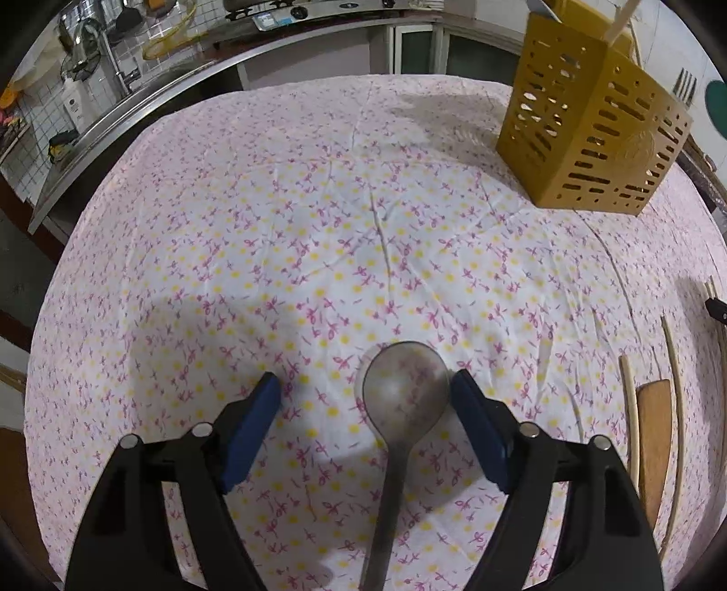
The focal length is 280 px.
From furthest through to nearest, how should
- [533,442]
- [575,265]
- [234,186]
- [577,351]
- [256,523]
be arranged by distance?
[234,186] > [575,265] > [577,351] > [256,523] > [533,442]

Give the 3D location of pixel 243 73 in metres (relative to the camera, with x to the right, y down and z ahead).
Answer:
(-0.295, -0.551, 0.470)

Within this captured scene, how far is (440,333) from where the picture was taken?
0.406 ft

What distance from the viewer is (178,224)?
158 millimetres

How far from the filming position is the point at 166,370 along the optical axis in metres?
0.115

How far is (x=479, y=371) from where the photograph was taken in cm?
11.6

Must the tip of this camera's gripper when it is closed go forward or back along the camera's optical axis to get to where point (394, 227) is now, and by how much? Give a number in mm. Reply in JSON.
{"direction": "forward", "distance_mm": 19}

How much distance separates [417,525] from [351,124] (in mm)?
266

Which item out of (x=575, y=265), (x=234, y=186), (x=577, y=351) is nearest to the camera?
(x=577, y=351)

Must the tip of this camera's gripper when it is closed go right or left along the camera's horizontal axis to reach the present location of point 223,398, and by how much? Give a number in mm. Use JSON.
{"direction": "left", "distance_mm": 64}

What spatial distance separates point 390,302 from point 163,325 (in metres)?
0.124

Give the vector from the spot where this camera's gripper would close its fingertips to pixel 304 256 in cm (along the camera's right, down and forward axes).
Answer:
(-3.1, -5.7, 1.2)

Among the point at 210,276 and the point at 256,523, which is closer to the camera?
the point at 256,523

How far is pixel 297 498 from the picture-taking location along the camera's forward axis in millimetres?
93

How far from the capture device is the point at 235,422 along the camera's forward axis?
0.077m

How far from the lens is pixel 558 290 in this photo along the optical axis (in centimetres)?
13.1

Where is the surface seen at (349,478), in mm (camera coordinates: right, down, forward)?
(-6, 73, 97)

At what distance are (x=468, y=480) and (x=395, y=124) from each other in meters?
0.245

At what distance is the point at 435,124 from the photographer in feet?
0.654

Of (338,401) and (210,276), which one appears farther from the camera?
(210,276)

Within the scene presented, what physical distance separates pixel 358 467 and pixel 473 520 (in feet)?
0.190

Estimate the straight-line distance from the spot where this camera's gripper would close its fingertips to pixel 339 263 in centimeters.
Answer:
5.5

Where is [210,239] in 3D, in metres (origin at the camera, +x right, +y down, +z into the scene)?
(-0.094, -0.036, 0.150)

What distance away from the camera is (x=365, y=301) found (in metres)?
0.131

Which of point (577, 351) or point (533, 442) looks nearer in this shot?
point (533, 442)

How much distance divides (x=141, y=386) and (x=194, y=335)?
0.154 feet

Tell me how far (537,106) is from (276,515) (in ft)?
0.883
